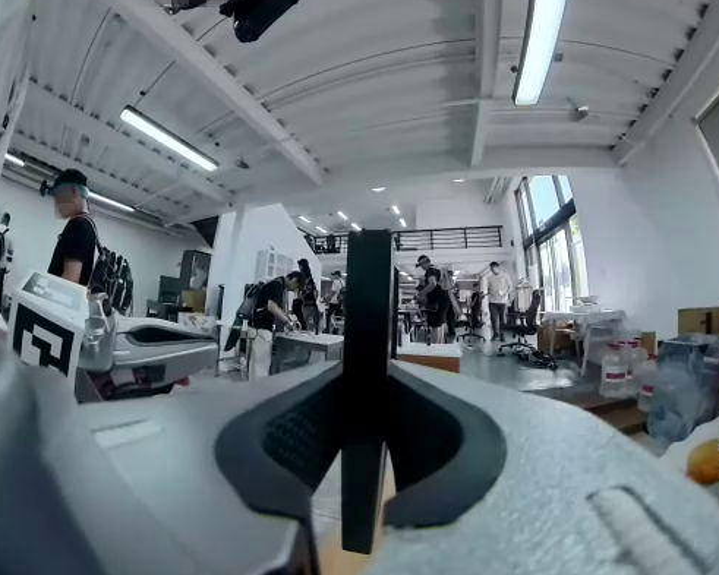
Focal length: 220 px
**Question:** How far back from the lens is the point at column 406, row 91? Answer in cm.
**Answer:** 128.3 cm

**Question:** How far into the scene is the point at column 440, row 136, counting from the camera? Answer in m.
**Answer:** 1.765 m

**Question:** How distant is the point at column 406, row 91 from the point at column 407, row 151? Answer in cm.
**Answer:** 79.8 cm

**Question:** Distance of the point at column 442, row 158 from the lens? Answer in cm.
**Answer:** 203.7 cm

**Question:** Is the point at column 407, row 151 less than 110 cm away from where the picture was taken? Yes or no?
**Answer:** No

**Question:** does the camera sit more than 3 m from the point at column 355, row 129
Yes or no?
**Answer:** No

